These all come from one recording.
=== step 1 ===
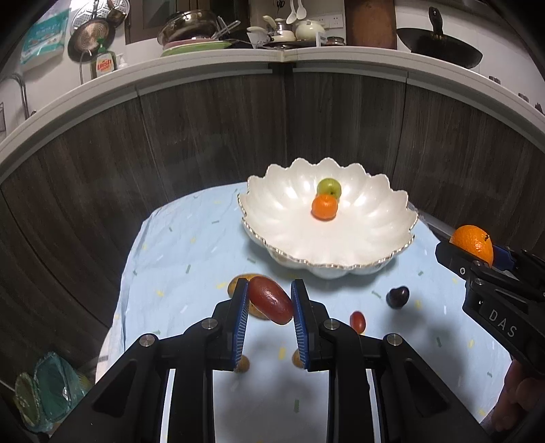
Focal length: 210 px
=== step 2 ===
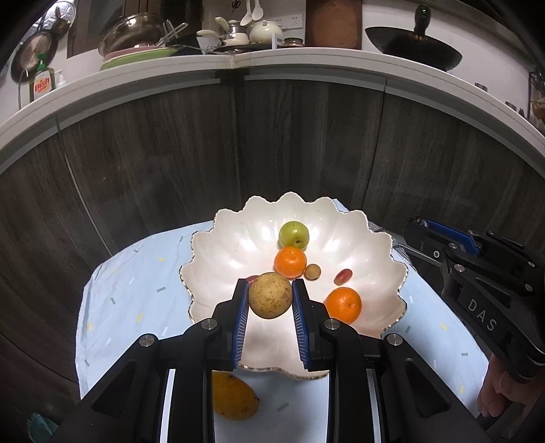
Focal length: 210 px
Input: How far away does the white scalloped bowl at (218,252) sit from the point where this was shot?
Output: 29.7 cm
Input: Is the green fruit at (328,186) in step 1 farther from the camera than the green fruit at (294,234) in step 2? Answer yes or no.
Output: yes
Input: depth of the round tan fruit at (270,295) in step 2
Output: 10.6 cm
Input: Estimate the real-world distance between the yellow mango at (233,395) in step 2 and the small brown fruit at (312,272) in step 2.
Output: 18.9 cm
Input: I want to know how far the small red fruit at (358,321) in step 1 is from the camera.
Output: 20.9 cm
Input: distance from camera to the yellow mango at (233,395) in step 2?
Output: 15.2 cm
